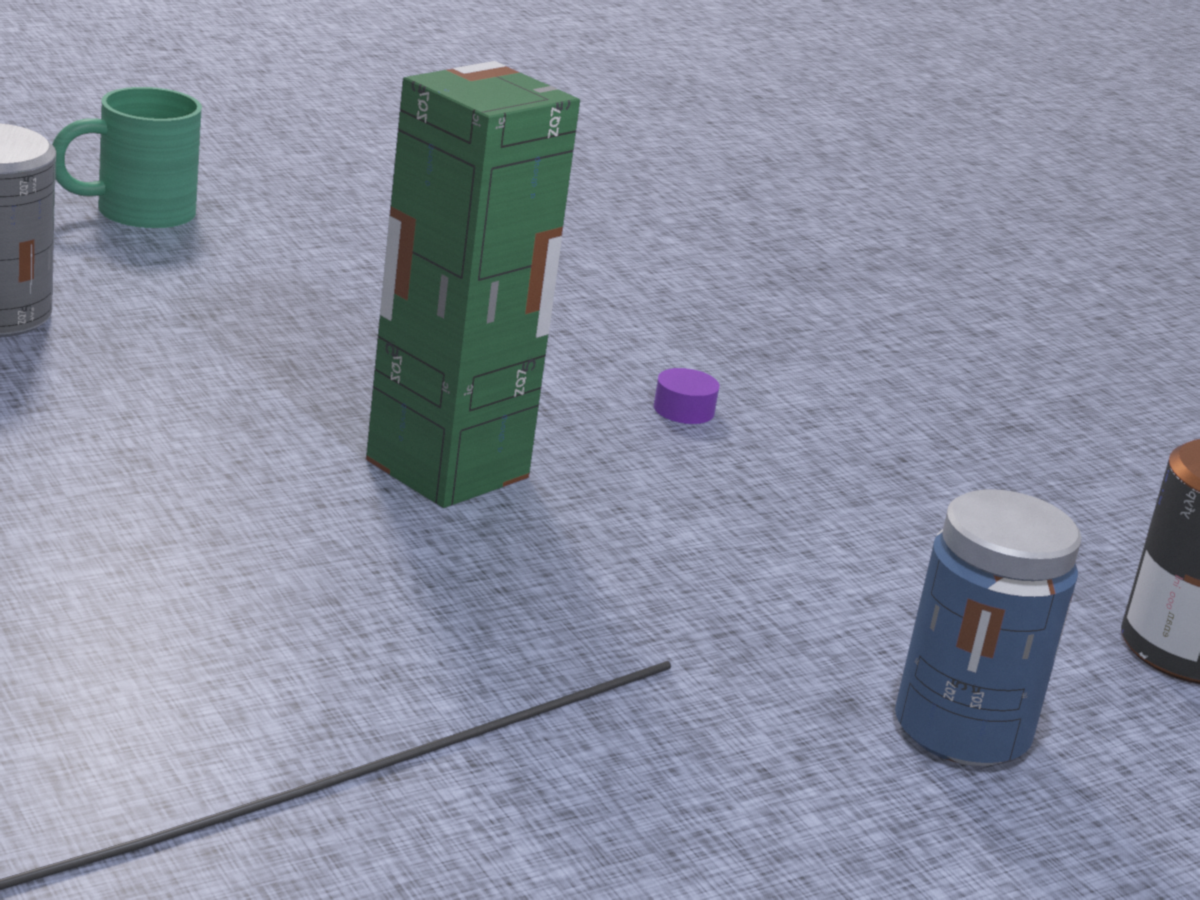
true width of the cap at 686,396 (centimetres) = 4
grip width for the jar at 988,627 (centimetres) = 7
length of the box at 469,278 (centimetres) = 24
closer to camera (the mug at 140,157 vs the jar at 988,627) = jar
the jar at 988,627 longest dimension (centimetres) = 13
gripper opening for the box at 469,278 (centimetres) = 9
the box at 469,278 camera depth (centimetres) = 113
